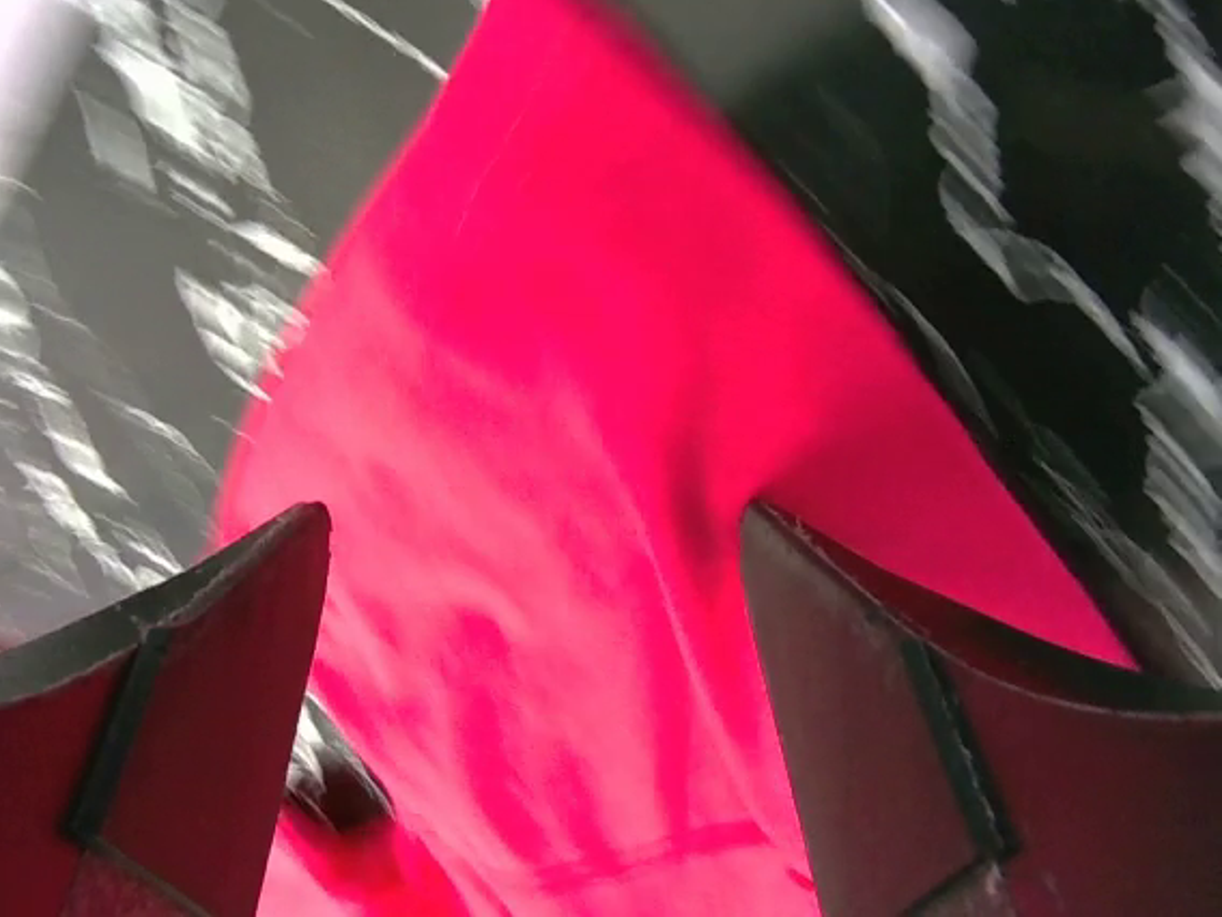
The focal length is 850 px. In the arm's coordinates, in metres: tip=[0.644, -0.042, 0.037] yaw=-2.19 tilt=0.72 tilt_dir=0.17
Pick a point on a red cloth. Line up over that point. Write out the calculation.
Red cloth: at (584, 336)
Where the gripper would land: (571, 488)
Error right in the image ≈ 0.004 m
Error up in the image ≈ 0.031 m
Image right, in the arm's axes = (cos(yaw), sin(yaw)) = (cos(-2.19), sin(-2.19)) = (-0.580, -0.814)
Image up, in the arm's axes = (-sin(yaw), cos(yaw)) = (0.814, -0.580)
Move = error right × image right + error up × image up = 0.004 × (-0.580, -0.814) + 0.031 × (0.814, -0.580) = (0.023, -0.021) m
New position = tip + move = (0.644, -0.042) + (0.023, -0.021) = (0.667, -0.063) m
Distance to move = √(0.023² + (-0.021)²) = 0.031 m
Lined up before the move (within 0.02 m)? 0.031 ≥ 0.02, so no
